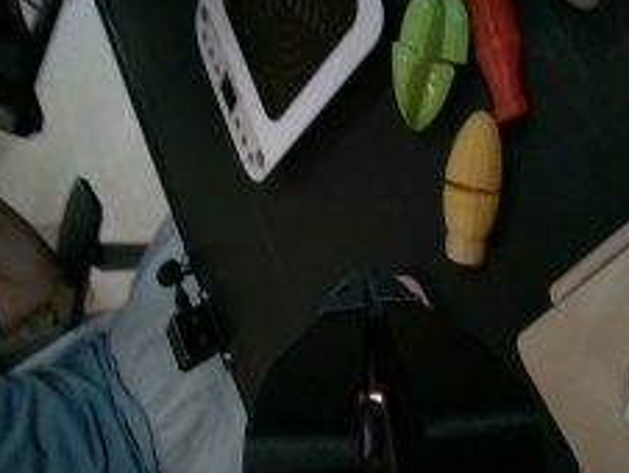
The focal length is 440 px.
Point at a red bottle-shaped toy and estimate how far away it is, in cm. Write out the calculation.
Pixel: (496, 37)
Endpoints: (477, 47), (517, 39)
Size in pixels = √((517 − 477)² + (47 − 39)²) = 41 px
Physical size ≈ 2.6 cm
Distance from the camera = focal length × physical size / size in pixels = 440 × 2.6 / 41 = 27.9 cm
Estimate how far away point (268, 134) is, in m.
0.392
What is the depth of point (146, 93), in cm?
54.1
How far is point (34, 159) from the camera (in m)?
2.200
